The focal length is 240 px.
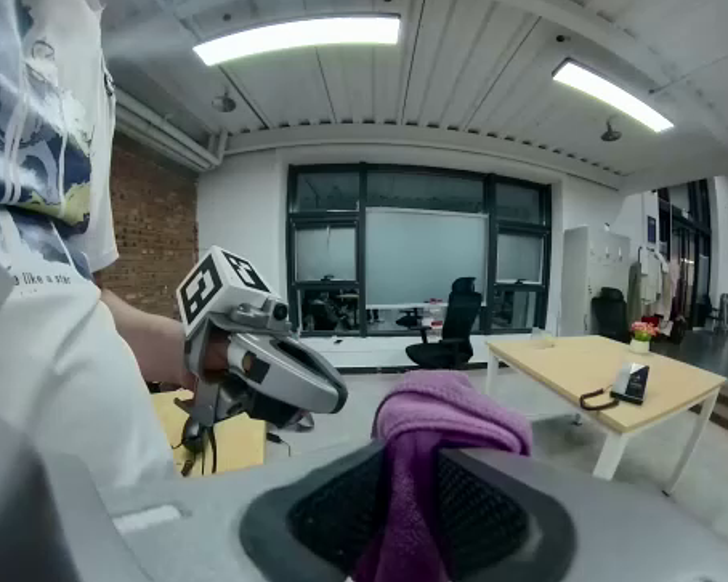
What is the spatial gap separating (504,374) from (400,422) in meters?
2.753

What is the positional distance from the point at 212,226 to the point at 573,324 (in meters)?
4.364

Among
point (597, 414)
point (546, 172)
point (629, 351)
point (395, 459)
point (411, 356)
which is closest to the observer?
point (395, 459)

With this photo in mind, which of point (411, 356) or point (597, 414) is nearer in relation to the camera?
point (597, 414)

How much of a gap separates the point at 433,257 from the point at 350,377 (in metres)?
1.737

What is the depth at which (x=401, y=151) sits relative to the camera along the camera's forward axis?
101.95 inches

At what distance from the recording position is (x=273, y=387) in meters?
0.167

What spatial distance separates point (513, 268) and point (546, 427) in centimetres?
215.4

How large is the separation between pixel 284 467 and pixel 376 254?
9.622 feet

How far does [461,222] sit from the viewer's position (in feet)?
9.474

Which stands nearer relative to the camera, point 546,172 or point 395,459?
point 395,459

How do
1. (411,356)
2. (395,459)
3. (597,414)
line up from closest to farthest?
1. (395,459)
2. (597,414)
3. (411,356)

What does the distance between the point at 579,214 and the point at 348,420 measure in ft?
12.017

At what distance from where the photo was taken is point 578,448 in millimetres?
1008

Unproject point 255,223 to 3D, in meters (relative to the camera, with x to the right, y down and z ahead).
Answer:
(-1.204, -0.756, 2.684)

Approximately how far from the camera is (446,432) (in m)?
0.084

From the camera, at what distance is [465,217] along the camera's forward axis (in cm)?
288.1

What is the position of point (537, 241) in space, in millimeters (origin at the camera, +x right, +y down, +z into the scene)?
(2334, -762, 2823)

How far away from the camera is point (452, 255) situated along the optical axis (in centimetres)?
290.1

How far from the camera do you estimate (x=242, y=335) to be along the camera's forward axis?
0.611 feet

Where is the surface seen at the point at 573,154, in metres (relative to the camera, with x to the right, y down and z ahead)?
(2.520, -1.868, 2.251)

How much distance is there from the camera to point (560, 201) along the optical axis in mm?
2505

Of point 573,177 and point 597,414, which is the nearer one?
point 597,414
